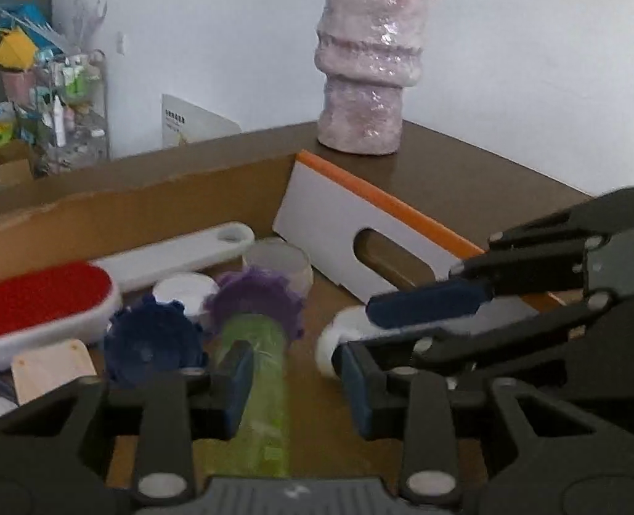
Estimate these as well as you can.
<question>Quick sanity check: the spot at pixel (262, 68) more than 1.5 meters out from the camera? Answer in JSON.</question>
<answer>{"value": false}</answer>
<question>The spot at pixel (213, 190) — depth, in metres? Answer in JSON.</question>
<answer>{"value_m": 0.305}</answer>
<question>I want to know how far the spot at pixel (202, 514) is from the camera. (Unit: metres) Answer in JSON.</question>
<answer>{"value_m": 0.053}</answer>
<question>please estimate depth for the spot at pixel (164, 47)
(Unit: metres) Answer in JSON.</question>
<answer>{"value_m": 1.300}</answer>
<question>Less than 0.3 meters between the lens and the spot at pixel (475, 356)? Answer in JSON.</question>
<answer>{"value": true}</answer>
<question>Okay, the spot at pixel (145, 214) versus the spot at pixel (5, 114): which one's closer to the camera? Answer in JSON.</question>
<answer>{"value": "spot at pixel (145, 214)"}</answer>
